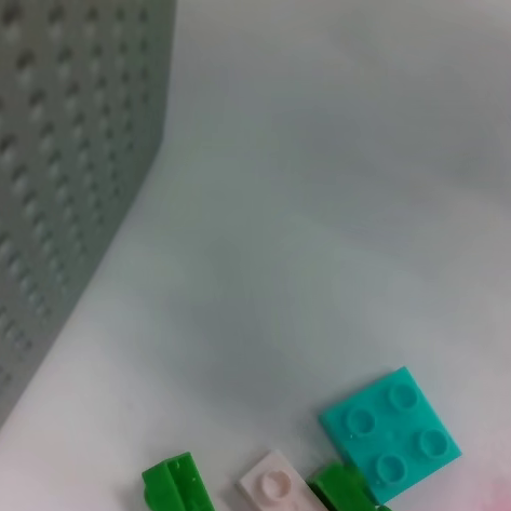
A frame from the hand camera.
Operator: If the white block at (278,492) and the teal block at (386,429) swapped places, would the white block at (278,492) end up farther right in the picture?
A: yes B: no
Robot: A
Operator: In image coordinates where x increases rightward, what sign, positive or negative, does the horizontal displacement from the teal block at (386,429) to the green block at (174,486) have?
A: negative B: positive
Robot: A
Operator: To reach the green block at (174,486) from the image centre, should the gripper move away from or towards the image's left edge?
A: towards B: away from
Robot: A
